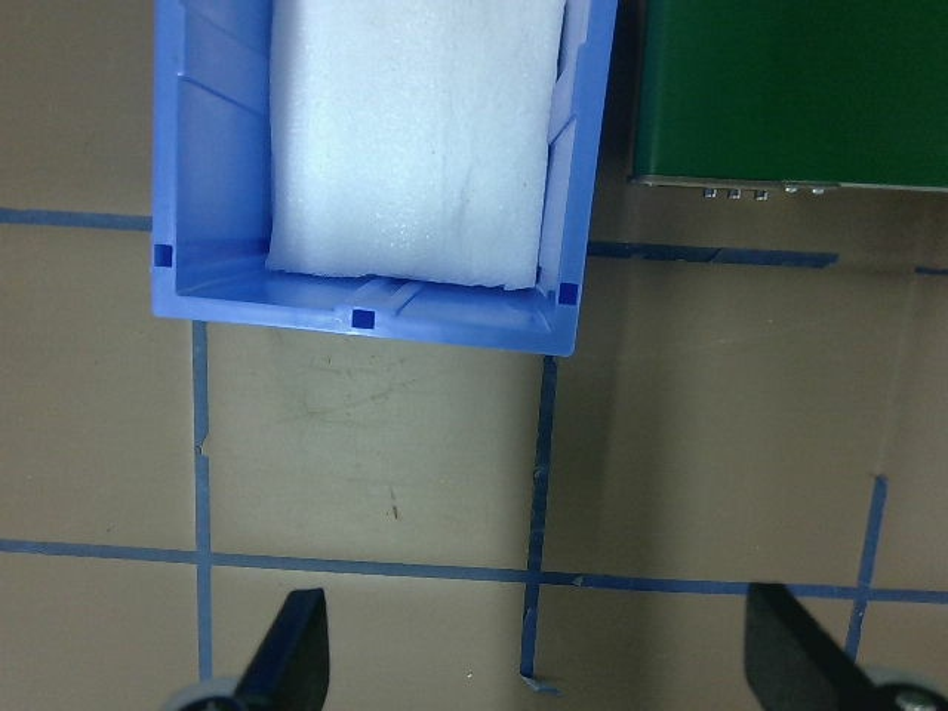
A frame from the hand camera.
The left/right gap between the gripper fingers and the white foam measures 55 mm to the left.
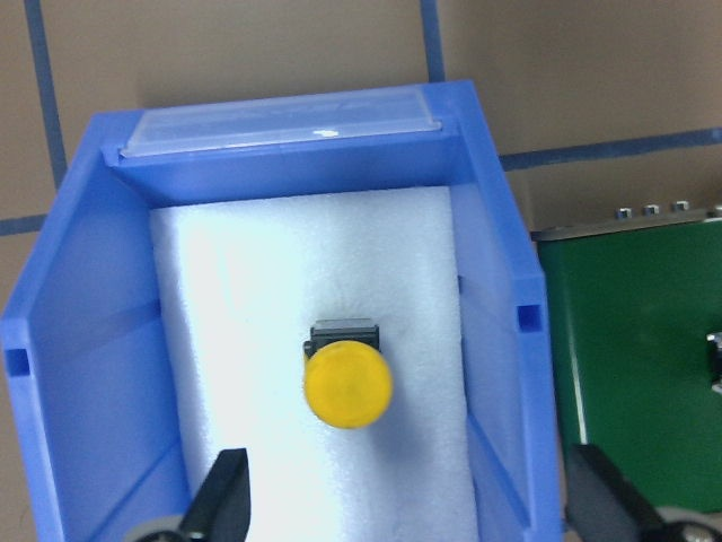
The left/right gap between the gripper fingers and the white foam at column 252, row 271 measures 77 mm to the left.
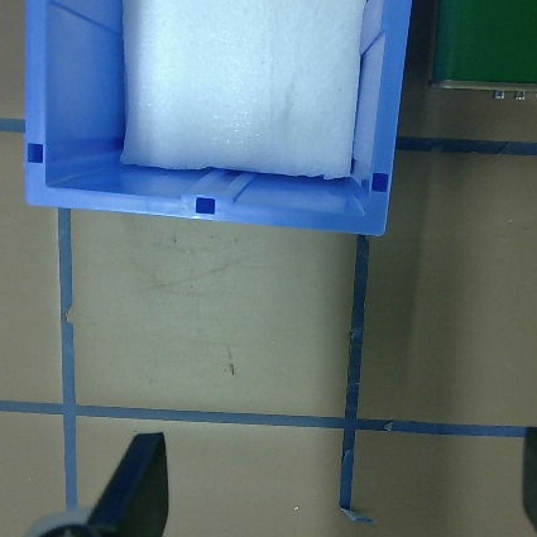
The left/right gap between the gripper fingers and the white foam measures 50 mm to the left.
